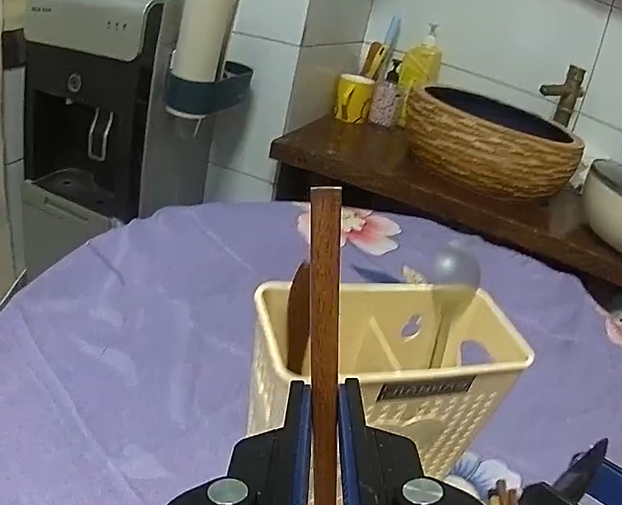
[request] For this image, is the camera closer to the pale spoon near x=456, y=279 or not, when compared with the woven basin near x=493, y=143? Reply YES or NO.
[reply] YES
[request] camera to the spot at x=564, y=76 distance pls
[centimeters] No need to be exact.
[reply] It's about 110 centimeters away.
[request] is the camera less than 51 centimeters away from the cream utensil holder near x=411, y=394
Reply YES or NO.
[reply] YES
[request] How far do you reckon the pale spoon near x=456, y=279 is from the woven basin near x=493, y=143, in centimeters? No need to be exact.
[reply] Approximately 62 centimeters.
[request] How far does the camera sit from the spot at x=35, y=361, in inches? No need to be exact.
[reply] It's about 14 inches away.
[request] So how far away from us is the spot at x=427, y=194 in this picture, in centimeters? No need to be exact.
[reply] 88 centimeters, roughly.
